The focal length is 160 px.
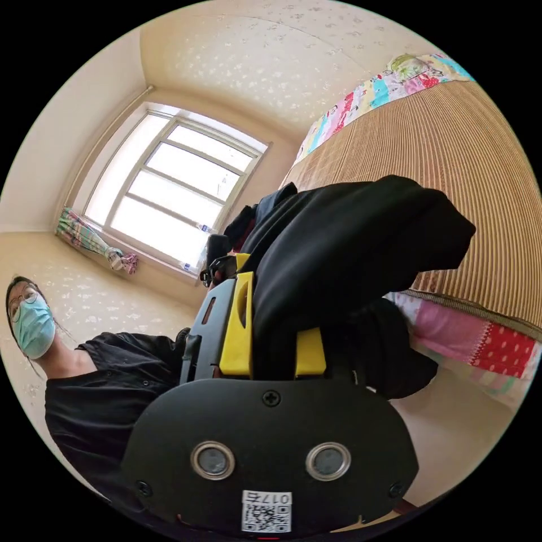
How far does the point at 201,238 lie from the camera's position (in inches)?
69.77

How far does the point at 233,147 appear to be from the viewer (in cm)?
171.3

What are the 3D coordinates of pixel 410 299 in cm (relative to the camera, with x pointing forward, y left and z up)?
(19.1, -22.6, -3.7)

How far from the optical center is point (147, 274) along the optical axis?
1.487 m

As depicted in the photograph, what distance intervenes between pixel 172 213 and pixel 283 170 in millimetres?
1477

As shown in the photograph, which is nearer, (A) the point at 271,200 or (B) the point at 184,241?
(A) the point at 271,200

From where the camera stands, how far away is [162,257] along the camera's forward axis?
163.5 cm

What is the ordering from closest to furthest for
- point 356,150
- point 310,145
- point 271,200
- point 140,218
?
point 356,150, point 271,200, point 310,145, point 140,218

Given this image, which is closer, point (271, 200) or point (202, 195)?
point (271, 200)

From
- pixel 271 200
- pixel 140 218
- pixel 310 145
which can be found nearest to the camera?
pixel 271 200

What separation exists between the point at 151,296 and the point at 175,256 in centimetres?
56.5

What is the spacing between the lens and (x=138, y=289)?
1360 mm

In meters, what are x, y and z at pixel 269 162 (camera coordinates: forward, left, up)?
(1.669, 0.007, 1.409)

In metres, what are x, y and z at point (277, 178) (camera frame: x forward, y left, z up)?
(1.725, -0.090, 1.199)

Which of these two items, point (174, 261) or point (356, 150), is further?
point (174, 261)

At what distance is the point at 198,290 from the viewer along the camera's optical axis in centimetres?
173.2

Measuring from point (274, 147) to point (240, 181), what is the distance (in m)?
0.653

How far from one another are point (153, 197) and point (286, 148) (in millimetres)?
1821

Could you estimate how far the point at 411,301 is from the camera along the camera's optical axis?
0.190 metres

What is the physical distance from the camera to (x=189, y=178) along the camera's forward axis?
5.334 feet

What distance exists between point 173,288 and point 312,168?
179.2 cm

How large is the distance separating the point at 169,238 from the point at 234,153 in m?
1.427

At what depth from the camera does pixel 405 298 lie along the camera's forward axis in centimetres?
20.1
